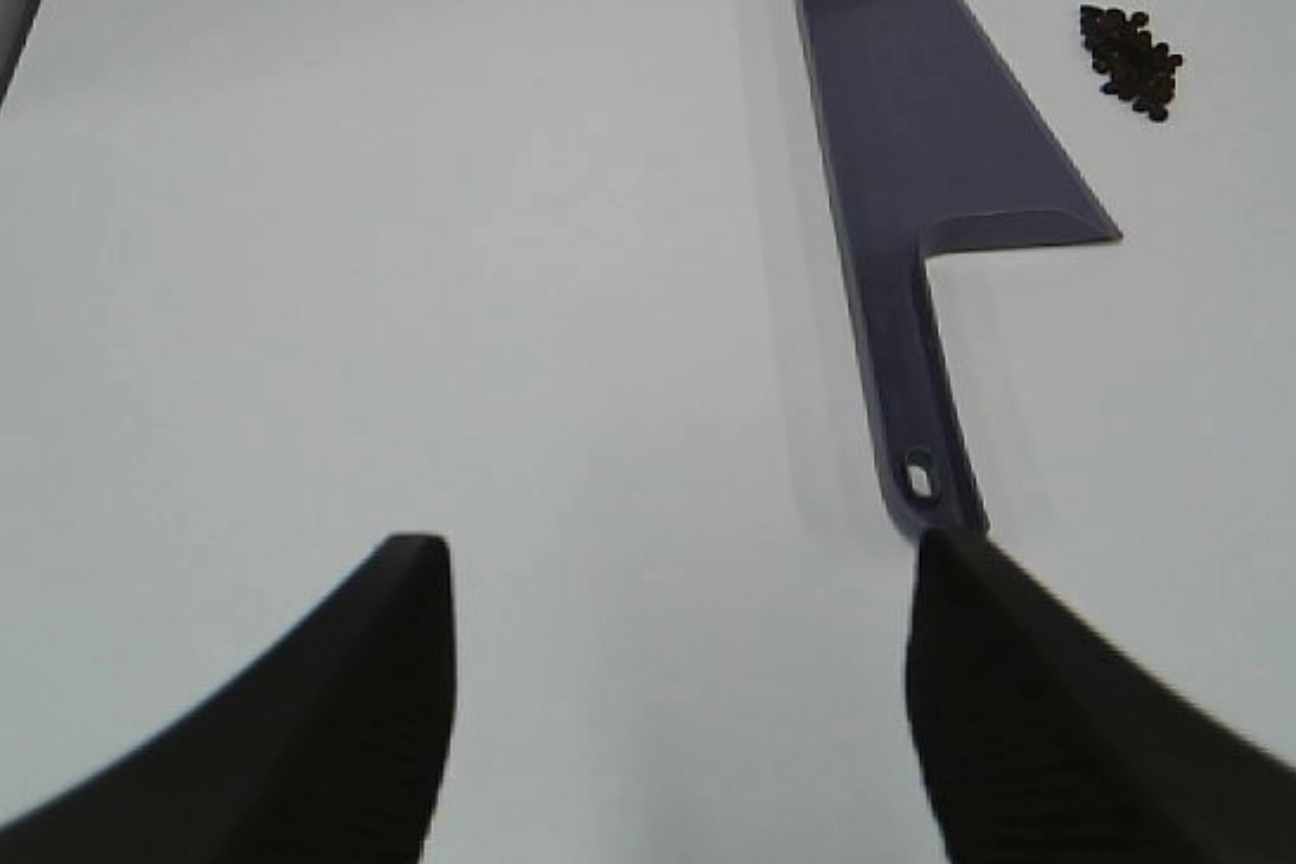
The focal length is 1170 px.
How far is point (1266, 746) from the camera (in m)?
0.36
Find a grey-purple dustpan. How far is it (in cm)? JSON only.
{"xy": [932, 124], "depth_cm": 52.7}
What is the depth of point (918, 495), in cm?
41.3
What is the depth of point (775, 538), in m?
0.41
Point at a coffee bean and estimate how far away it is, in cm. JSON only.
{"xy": [1133, 57], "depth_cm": 54.1}
